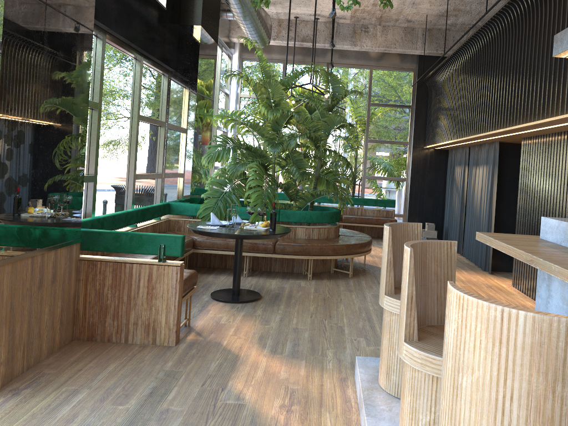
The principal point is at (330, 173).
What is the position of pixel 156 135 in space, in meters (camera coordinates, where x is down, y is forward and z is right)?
(-0.50, 6.52, -2.32)

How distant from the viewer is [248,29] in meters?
7.62

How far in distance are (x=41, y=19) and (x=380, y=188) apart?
8545 millimetres

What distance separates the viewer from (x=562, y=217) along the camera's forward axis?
17.9 ft

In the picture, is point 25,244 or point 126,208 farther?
point 126,208

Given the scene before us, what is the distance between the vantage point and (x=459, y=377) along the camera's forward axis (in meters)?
1.34

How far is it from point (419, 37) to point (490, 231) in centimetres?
448

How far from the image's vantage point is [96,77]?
187 inches

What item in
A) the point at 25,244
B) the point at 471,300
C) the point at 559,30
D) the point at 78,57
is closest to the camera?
the point at 471,300

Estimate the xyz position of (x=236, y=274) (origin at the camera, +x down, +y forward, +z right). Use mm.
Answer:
(1073, 5246, -1010)

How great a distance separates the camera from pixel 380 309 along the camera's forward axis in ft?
17.0

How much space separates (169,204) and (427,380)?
5295 millimetres

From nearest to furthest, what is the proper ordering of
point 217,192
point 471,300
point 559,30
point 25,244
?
point 471,300, point 25,244, point 559,30, point 217,192

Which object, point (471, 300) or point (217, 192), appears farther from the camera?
point (217, 192)

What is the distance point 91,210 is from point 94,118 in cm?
89

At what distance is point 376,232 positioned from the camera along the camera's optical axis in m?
10.9

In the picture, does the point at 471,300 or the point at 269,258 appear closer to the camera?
the point at 471,300

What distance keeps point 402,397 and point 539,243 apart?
1.47 m

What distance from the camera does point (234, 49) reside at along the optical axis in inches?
421

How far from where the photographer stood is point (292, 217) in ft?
21.8

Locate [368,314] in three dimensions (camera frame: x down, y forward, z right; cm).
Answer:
(142, 496, 38)

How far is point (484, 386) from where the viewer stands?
127 cm

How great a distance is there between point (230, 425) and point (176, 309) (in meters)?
1.29
